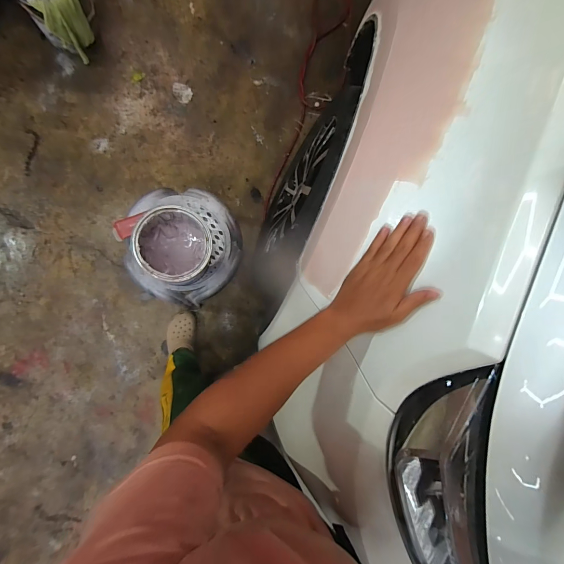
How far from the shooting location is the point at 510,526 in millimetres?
388

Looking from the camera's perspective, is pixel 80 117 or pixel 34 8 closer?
pixel 34 8

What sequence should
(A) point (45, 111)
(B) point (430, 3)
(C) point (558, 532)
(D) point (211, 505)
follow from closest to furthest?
(D) point (211, 505) → (C) point (558, 532) → (B) point (430, 3) → (A) point (45, 111)

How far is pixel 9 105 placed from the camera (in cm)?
112.0

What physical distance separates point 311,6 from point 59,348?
1.849 m

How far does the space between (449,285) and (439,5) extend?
41.5cm

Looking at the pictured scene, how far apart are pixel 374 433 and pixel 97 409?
3.878 ft

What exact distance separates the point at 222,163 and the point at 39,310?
938 mm

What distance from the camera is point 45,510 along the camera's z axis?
3.935 ft

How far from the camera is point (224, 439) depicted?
34.9 centimetres

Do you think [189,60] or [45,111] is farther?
[189,60]

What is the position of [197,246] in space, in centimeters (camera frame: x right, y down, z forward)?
(-22.9, -9.4, 81.5)

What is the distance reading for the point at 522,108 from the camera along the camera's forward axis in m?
0.382

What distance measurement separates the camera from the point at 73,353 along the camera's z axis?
1171 millimetres

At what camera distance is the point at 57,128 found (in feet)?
3.833

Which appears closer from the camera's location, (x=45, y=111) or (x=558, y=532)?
(x=558, y=532)

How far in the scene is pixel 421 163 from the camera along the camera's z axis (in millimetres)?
439

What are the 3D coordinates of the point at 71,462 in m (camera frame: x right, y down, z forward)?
(-0.844, 0.723, 1.175)

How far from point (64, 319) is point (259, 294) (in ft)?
2.562

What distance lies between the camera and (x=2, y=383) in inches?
44.58

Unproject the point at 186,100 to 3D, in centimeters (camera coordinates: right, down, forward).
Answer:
(-41.0, -76.7, 129.8)

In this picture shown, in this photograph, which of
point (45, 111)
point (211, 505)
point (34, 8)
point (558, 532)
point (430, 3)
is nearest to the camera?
point (211, 505)

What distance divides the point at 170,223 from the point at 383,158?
53.7 cm
